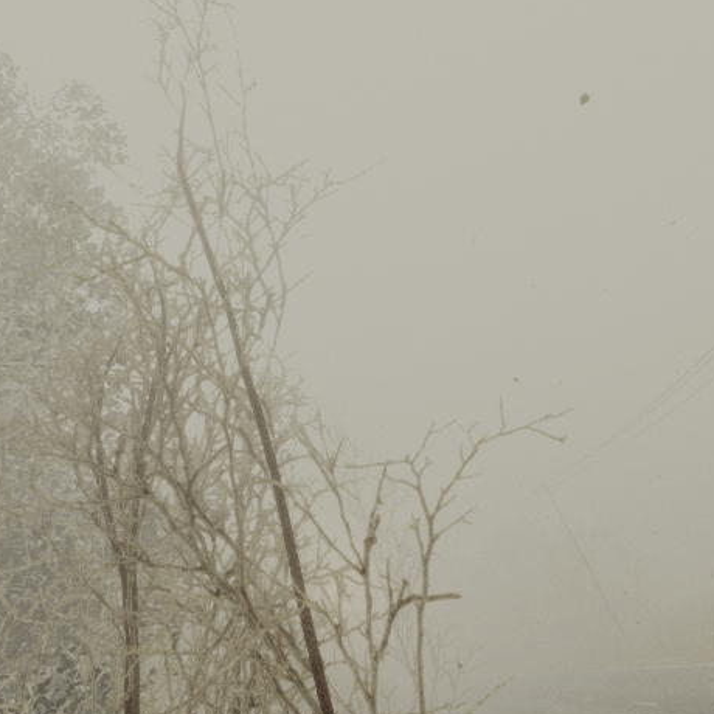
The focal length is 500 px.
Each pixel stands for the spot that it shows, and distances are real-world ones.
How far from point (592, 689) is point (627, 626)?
79.0ft

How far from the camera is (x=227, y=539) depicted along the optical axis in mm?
4196

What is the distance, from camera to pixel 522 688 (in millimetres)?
29566

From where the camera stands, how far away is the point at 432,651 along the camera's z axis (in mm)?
22753

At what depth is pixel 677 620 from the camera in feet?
92.4

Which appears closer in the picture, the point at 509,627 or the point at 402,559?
the point at 402,559

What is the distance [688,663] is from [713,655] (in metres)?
0.97

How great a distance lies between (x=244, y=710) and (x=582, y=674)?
2940 cm

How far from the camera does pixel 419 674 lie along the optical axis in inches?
127

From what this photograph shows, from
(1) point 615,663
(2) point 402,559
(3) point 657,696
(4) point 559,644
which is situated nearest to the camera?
(3) point 657,696

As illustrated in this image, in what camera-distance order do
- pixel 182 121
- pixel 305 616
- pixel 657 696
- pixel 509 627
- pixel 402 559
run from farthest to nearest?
pixel 509 627, pixel 402 559, pixel 657 696, pixel 182 121, pixel 305 616

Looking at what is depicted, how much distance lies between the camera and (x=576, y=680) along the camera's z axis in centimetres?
2419

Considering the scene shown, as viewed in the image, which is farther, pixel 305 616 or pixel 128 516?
pixel 128 516

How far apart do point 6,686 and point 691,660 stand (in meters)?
23.4

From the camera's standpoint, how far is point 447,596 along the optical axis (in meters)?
2.71

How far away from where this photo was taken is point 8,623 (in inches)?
329

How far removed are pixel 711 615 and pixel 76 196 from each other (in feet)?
114

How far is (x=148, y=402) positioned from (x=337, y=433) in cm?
2332

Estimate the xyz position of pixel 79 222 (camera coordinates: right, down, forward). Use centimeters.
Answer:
(-469, -226, 913)

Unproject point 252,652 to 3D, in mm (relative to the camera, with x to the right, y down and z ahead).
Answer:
(-829, 2425, 4040)

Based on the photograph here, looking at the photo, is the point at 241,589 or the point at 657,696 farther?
the point at 657,696
